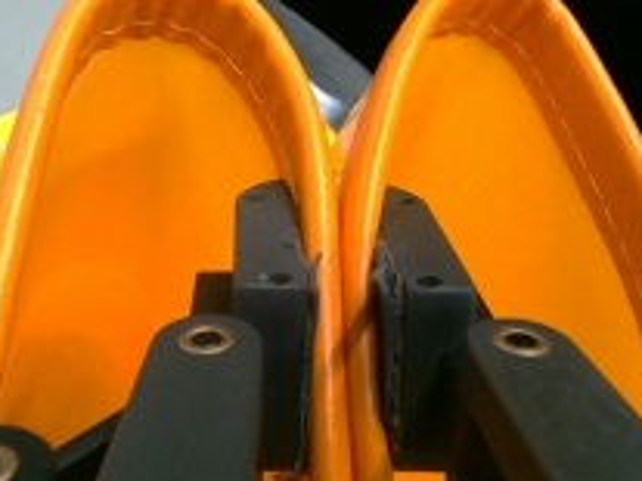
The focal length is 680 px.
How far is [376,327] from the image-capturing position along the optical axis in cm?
9.4

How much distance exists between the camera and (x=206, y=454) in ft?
0.19

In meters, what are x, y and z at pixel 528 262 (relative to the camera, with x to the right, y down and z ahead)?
(0.058, 0.006, 0.192)

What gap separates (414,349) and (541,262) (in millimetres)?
118

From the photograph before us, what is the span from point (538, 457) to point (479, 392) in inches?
0.55

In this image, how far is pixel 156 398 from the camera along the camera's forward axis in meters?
0.07

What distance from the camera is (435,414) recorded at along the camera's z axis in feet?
0.28

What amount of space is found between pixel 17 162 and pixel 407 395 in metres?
0.07

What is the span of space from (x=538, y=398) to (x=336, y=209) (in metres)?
0.05

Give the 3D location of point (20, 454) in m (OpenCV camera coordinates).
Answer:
(-0.028, 0.020, 0.060)

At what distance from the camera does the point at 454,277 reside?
8.6 cm

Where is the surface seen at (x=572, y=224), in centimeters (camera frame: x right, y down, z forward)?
(6.9, -0.4, 19.1)

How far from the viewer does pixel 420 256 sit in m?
0.09

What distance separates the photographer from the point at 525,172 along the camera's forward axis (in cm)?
19.1

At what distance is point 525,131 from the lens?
190mm

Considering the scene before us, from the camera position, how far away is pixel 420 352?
0.279ft
